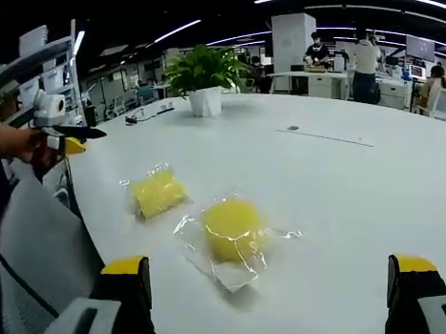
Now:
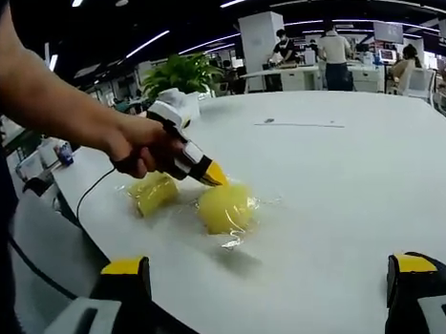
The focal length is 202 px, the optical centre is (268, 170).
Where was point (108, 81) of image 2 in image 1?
[134, 63]
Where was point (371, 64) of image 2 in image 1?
[399, 78]
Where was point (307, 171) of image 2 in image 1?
[326, 193]
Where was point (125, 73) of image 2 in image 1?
[152, 56]
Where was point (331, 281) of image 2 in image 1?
[333, 326]
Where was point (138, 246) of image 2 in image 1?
[137, 251]
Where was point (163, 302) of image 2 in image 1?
[153, 316]
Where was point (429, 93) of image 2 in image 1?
out of view
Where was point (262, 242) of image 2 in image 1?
[266, 271]
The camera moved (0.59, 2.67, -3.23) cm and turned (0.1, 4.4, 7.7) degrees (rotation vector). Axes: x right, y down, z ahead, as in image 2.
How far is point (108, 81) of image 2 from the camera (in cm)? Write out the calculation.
Same point in image 1: (134, 63)
Lens distortion: too large to triangulate
Depth ~ 440.4 cm
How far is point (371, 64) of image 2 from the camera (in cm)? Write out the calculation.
Same point in image 1: (399, 78)
Lens distortion: too large to triangulate
Depth ~ 411.3 cm
